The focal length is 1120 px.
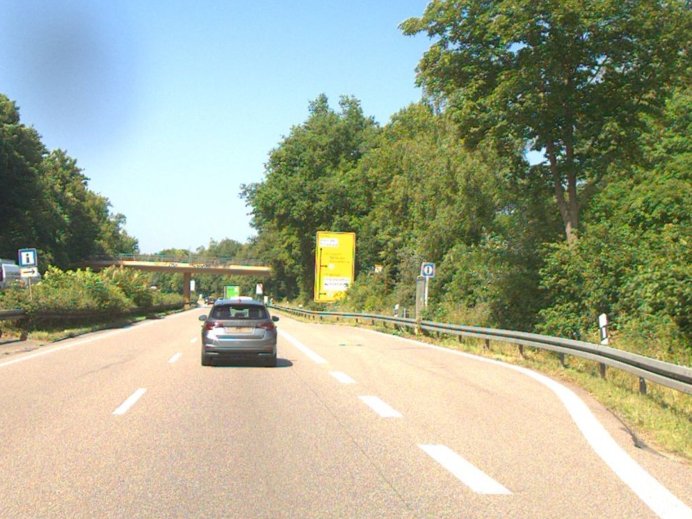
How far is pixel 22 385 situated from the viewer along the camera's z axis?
18.7 m

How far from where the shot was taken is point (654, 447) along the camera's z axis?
12677mm

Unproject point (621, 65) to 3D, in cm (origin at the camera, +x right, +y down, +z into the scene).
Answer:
(794, -533, 3331)

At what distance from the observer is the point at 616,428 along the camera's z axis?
1387 centimetres

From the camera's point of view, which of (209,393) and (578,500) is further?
(209,393)

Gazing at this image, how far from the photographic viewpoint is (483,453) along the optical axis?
453 inches

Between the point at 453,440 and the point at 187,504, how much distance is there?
484cm

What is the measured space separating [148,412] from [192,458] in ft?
14.3

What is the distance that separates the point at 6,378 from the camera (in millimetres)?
20347

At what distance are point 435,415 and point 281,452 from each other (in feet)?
14.4

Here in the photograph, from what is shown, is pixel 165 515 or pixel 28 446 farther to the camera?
pixel 28 446

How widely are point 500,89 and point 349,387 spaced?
37.7 ft

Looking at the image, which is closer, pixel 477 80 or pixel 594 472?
pixel 594 472

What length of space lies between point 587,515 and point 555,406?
8342 mm

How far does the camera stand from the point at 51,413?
47.6 feet

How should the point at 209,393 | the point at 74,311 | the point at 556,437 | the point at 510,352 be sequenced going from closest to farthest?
the point at 556,437, the point at 209,393, the point at 510,352, the point at 74,311

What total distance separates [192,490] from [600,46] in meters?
22.3

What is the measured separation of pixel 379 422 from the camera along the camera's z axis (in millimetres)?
14145

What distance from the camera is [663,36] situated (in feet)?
94.5

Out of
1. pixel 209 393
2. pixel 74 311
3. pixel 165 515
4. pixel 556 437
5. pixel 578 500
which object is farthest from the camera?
pixel 74 311

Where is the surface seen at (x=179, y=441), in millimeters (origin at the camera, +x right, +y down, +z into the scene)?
(-1786, 1865, 11948)

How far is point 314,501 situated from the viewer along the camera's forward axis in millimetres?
8586

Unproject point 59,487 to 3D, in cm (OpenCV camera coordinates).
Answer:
(-232, 176, 893)
